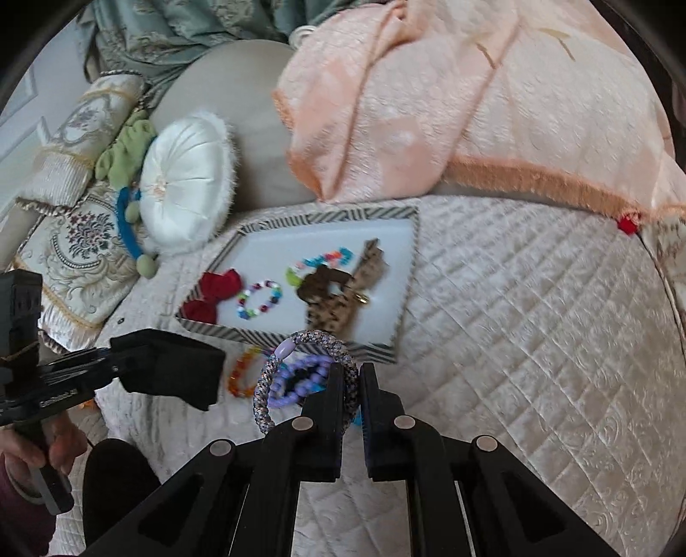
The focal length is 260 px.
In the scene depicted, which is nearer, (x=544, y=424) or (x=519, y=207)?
(x=544, y=424)

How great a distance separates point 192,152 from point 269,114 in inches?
7.63

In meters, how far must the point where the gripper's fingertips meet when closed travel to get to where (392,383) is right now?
0.116

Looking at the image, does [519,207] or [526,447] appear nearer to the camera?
[526,447]

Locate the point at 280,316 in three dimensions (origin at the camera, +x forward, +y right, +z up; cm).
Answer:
(32.6, -8.1, -1.6)

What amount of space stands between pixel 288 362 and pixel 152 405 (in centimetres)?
22.7

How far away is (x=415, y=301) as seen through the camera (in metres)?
0.289

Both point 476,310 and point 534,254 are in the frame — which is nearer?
point 476,310

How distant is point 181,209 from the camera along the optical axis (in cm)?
50.3

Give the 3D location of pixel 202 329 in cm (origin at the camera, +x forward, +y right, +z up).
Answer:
(33.2, -20.0, -3.5)

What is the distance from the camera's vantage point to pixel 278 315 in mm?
329

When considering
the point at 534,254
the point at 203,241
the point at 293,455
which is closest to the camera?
the point at 293,455

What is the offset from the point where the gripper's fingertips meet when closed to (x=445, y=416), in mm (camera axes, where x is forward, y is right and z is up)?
(67, 83, -57)

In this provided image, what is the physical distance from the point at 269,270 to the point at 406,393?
284 mm

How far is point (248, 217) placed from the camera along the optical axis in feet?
2.006

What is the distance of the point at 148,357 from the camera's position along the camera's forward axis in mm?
167

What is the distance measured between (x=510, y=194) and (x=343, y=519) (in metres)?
0.499

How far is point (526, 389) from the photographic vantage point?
185 millimetres

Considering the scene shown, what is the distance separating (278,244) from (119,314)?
1.675 feet

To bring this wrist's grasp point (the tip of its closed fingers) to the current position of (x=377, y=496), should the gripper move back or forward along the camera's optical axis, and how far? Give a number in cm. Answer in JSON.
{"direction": "forward", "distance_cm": 3.5}

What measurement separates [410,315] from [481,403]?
0.122 m

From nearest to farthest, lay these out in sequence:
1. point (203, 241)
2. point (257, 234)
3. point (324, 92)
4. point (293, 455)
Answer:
point (293, 455), point (324, 92), point (257, 234), point (203, 241)

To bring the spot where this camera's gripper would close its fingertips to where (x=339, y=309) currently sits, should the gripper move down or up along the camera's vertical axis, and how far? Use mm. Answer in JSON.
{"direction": "up", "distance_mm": 31}

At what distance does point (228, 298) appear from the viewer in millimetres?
385

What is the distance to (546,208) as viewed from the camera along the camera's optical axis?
1.087 ft

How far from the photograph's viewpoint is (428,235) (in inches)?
14.26

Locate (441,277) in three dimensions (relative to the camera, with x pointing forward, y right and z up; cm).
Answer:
(30.1, 11.5, 3.2)
